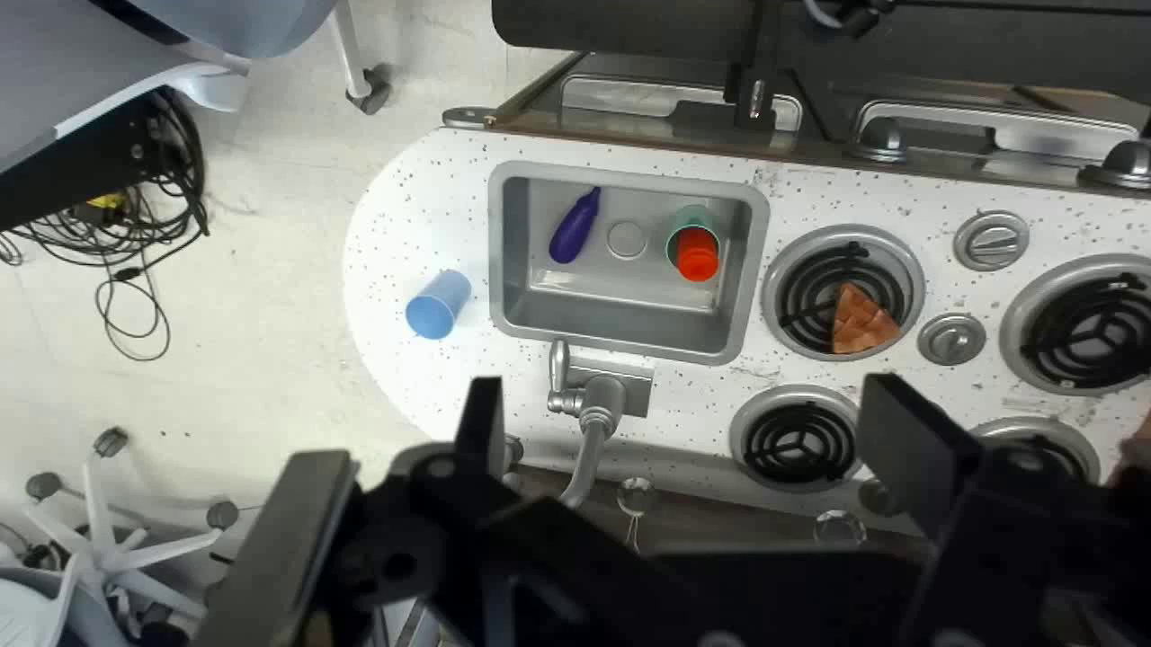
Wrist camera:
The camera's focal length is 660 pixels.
Operator: If this photo were rotated 180 degrees, would the faucet end up to the right or left of the burner?
Robot: right
Operator: An arm moving in from the image's right side grabs the first object it reaches horizontally. Which is it, the faucet or the burner?
Robot: the burner
Operator: Cropping in from just one edge, from which edge, top or bottom, would the faucet survive longer than the burner?
Robot: top
